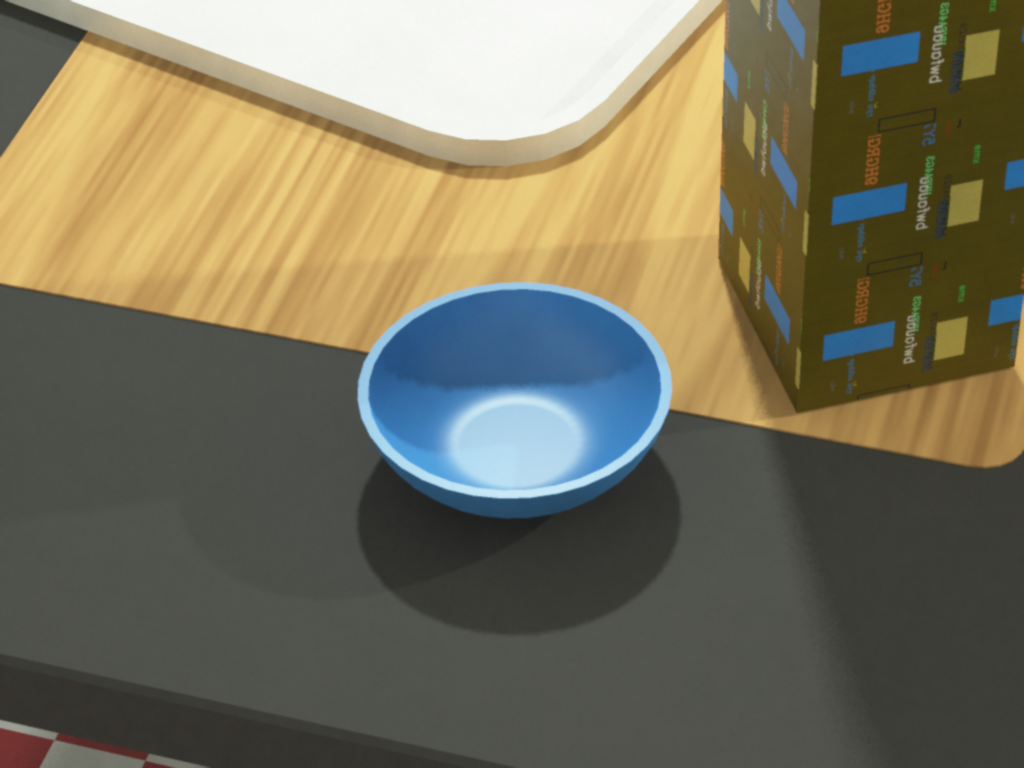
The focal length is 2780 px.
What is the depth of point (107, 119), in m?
0.936
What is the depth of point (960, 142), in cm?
76.7
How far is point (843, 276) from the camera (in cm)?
78.9
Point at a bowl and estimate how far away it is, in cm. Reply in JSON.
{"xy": [515, 398], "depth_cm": 82.5}
